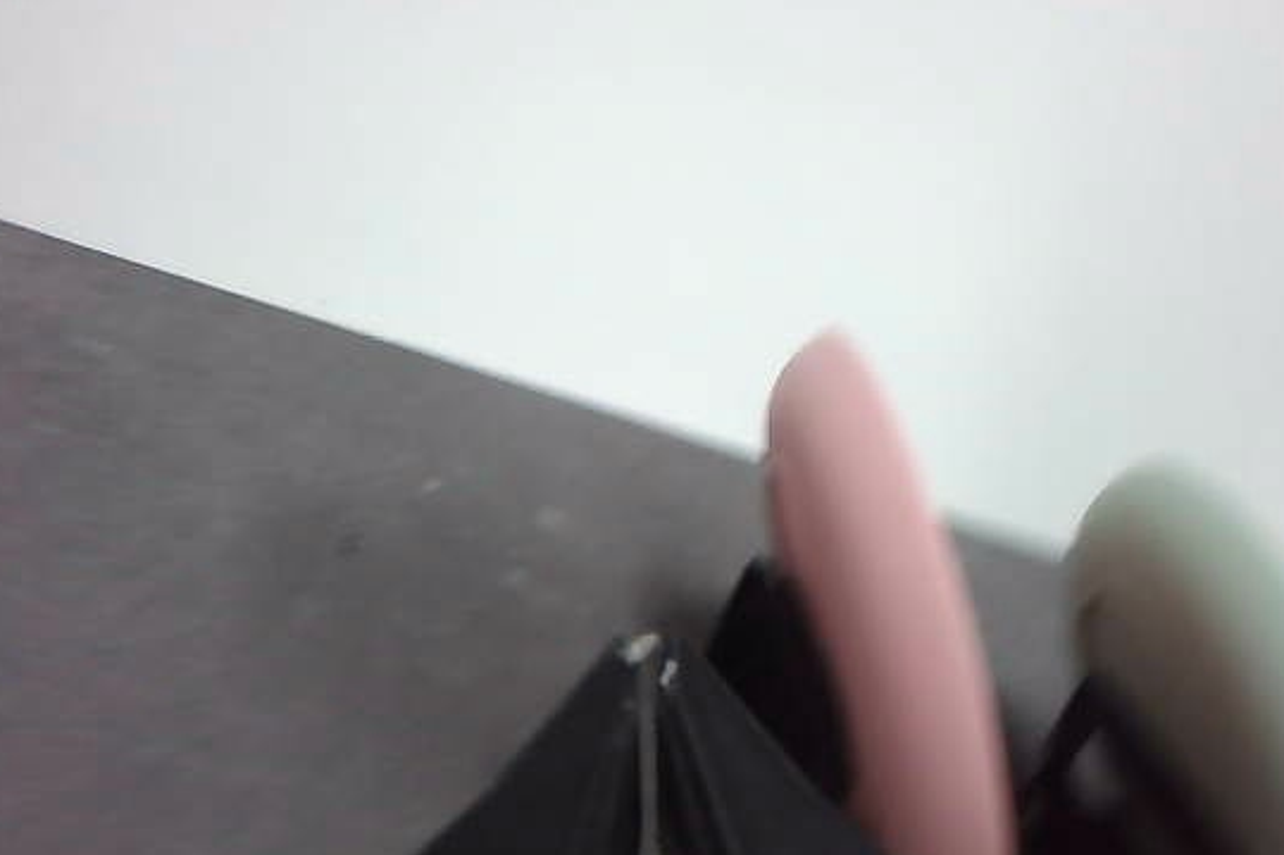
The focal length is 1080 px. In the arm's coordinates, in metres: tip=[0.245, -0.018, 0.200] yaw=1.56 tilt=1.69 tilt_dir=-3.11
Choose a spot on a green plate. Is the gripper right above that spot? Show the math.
Green plate: at (1254, 722)
Where the gripper would land: below the image
Error right in the image ≈ 0.208 m
Error up in the image ≈ 0.183 m
Image right, in the arm's axes = (cos(yaw), sin(yaw)) = (cos(1.56), sin(1.56)) = (0.011, 1.000)
Image up, in the arm's axes = (-sin(yaw), cos(yaw)) = (-1.000, 0.011)
Move = error right · image right + error up · image up = 0.208 · (0.011, 1.000) + 0.183 · (-1.000, 0.011) = (-0.181, 0.210) m
Target = tip + move = (0.245, -0.018) + (-0.181, 0.210) = (0.064, 0.192) m
Length of the move = √((-0.181)² + 0.210²) = 0.277 m
Lined up (within 0.02 m)? 0.277 ≥ 0.02, so no
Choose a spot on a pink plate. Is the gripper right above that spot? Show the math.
Pink plate: at (892, 625)
Where the gripper would land: below the image
Error right in the image ≈ 0.079 m
Error up in the image ≈ 0.147 m
Image right, in the arm's axes = (cos(yaw), sin(yaw)) = (cos(1.56), sin(1.56)) = (0.011, 1.000)
Image up, in the arm's axes = (-sin(yaw), cos(yaw)) = (-1.000, 0.011)
Move = error right · image right + error up · image up = 0.079 · (0.011, 1.000) + 0.147 · (-1.000, 0.011) = (-0.146, 0.081) m
Target = tip + move = (0.245, -0.018) + (-0.146, 0.081) = (0.099, 0.063) m
Length of the move = √((-0.146)² + 0.081²) = 0.167 m
Lined up (within 0.02 m)? 0.167 ≥ 0.02, so no
